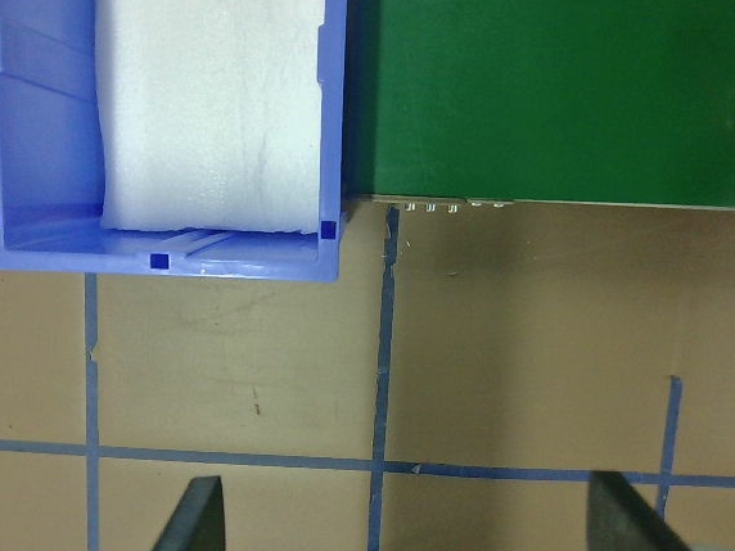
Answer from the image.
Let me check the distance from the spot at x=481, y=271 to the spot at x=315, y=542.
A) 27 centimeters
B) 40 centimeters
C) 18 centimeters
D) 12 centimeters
A
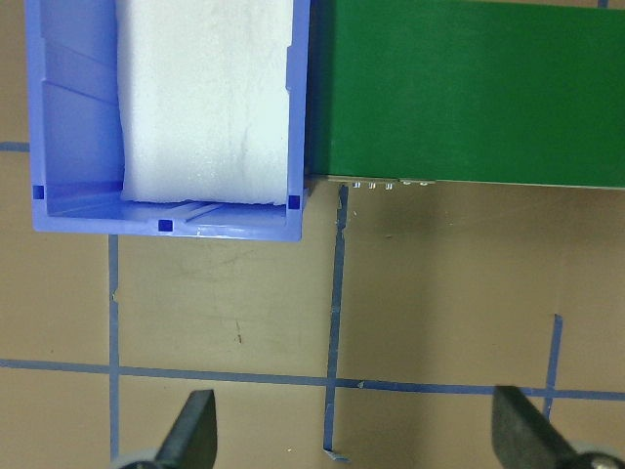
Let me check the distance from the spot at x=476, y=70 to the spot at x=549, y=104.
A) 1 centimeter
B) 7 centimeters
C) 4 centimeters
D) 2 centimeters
B
